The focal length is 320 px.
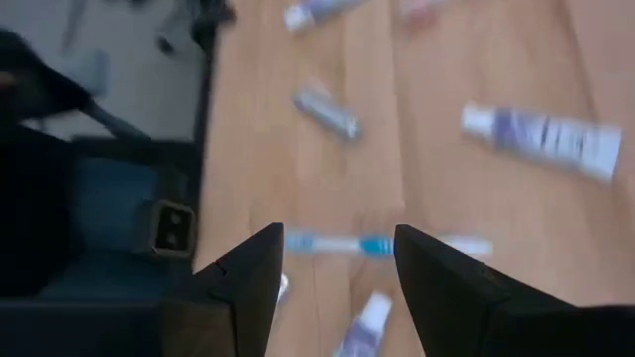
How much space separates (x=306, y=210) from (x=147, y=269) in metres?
0.163

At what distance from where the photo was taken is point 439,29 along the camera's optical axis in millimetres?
282

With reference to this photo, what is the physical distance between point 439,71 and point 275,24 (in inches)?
7.16

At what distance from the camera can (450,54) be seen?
10.73 inches

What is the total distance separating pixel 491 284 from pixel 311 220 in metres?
0.211

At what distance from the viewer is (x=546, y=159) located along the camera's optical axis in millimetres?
227

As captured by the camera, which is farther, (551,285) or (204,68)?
(204,68)

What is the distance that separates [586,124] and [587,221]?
0.229 ft

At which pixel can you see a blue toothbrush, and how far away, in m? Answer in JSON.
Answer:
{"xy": [341, 244], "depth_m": 0.253}

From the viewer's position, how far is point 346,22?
316 millimetres

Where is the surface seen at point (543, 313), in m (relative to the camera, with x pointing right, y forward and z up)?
(0.033, 0.046, -0.020)

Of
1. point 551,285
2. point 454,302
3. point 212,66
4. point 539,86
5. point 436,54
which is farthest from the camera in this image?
point 212,66

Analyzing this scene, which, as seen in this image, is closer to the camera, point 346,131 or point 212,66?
point 346,131

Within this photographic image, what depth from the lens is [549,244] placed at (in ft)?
0.702

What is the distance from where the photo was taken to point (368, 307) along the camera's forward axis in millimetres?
232

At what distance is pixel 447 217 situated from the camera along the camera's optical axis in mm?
239

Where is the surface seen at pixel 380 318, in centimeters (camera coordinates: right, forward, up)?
(4.6, 22.6, -9.8)

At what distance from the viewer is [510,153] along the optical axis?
0.776 feet
